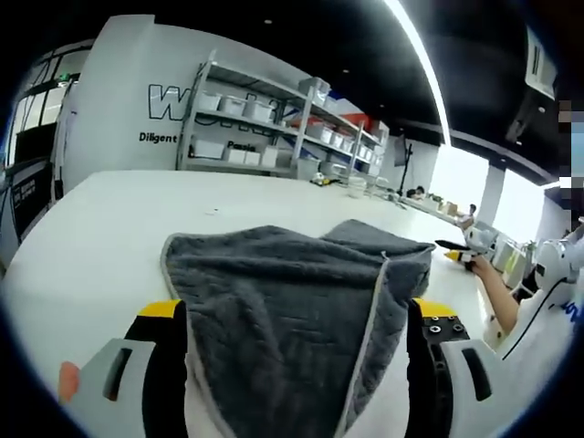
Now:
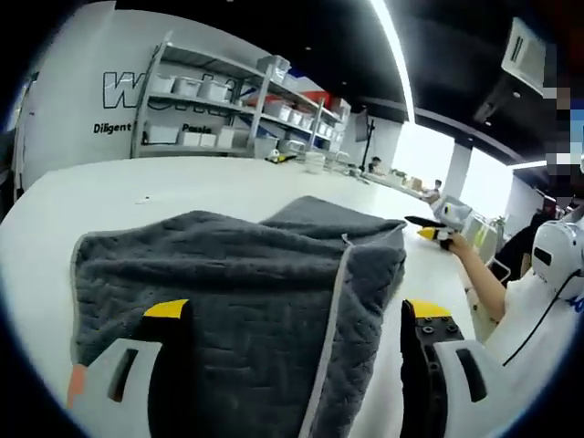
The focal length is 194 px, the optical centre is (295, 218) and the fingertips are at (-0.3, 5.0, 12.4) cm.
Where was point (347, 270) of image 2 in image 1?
[384, 276]
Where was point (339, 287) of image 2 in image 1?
[378, 286]
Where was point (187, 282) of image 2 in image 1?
[272, 275]
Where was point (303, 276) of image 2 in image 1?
[355, 278]
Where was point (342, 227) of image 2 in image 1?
[381, 246]
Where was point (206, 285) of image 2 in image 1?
[285, 278]
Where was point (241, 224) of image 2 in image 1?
[306, 238]
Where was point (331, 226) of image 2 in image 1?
[373, 245]
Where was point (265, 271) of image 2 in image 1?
[329, 272]
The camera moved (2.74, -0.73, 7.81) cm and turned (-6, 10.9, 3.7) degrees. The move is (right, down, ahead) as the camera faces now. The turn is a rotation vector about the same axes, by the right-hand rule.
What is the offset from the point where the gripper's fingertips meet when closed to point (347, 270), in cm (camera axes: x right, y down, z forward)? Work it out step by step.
Match in image 1: (384, 276)
Lens distortion: too large to triangulate
Depth: about 20.4 cm
Right of the camera: about 5.7 cm
Down from the camera: about 5.7 cm
Offset = (right, down, depth) - fingertips = (5.7, 5.7, 20.4) - (-0.3, 5.0, 12.4) = (6.0, 0.7, 8.0) cm
Between the fingers? no
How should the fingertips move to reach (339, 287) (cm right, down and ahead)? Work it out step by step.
Match in image 1: (378, 286)
Lens distortion: too large to triangulate
Depth: about 17.8 cm
Right of the camera: about 4.2 cm
Down from the camera: about 6.7 cm
Offset = (right, down, depth) - fingertips = (4.2, 6.7, 17.8) - (-0.3, 5.0, 12.4) = (4.5, 1.7, 5.4) cm
Between the fingers? no
